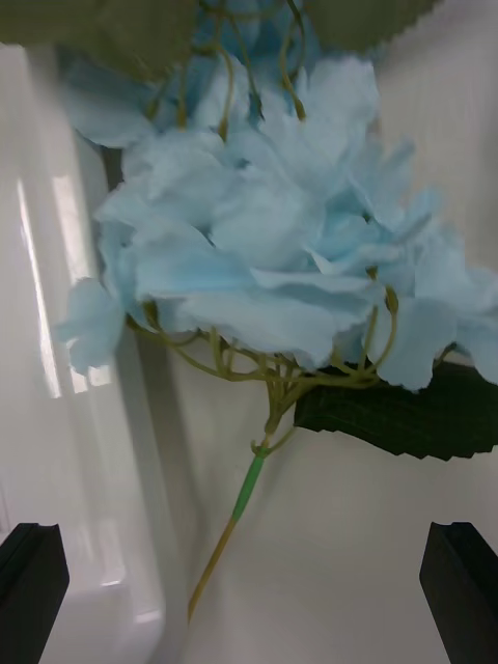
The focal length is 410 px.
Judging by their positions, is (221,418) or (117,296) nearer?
(117,296)

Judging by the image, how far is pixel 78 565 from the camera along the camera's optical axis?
0.582 ft

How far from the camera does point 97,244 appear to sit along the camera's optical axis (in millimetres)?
156

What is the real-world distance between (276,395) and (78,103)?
0.15 meters

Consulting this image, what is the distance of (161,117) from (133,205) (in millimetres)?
47

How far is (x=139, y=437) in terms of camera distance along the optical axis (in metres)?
0.16

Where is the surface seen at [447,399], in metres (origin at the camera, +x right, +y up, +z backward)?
(0.087, -0.029, -0.175)

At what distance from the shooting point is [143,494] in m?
0.15

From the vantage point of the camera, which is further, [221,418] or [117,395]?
[221,418]

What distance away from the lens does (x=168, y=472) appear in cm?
19.3

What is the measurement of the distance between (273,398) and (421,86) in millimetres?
172

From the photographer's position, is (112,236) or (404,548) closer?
(112,236)

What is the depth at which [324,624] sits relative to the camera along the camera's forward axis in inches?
7.68

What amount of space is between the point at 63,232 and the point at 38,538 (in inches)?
4.28

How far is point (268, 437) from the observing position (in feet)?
0.63

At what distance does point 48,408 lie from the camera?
0.18 m

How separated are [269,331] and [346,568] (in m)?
0.13

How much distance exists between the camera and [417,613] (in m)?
0.20

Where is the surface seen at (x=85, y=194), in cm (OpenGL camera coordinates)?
(-6.2, 5.3, -15.5)

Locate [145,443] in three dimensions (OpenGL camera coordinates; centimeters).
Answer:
(-4.0, -4.4, -16.2)

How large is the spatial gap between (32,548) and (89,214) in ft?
0.38
